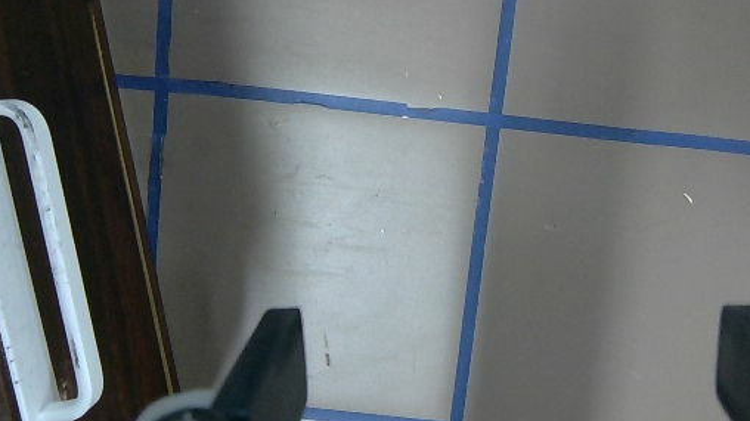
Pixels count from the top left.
1. You're trying to reach the handle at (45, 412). Move left or right? Tell me briefly.
Measured against the claw, the handle lies left.
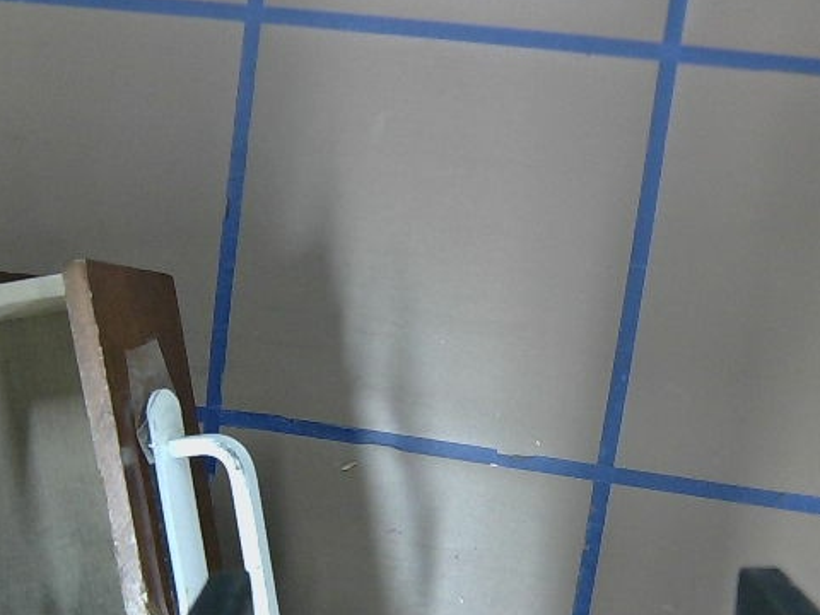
2. You're trying to reach the white bar handle at (173, 450). Move left or right? Use a full sentence.
Measured against the claw, the white bar handle at (173, 450) lies left.
